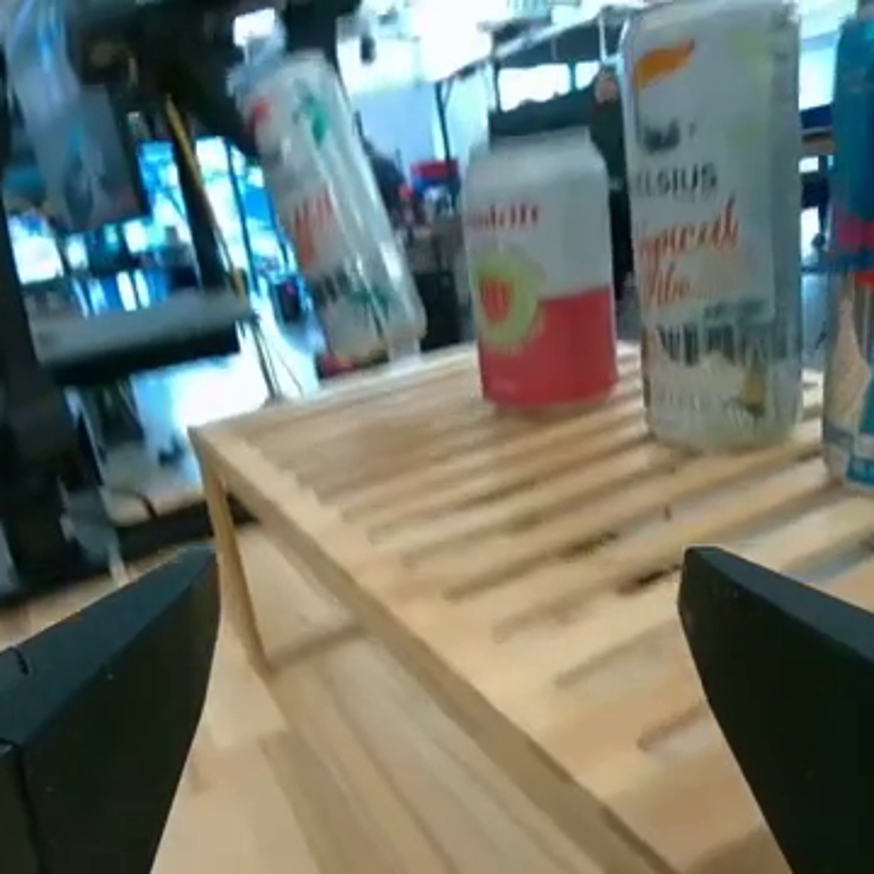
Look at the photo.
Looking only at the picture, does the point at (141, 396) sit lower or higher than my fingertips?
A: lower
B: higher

B

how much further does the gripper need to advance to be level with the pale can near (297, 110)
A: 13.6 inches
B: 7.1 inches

A

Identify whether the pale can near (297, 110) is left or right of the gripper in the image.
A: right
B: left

B

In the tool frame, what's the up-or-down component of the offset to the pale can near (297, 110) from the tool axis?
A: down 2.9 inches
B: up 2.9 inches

B

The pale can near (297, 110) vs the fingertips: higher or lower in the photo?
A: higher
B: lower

A

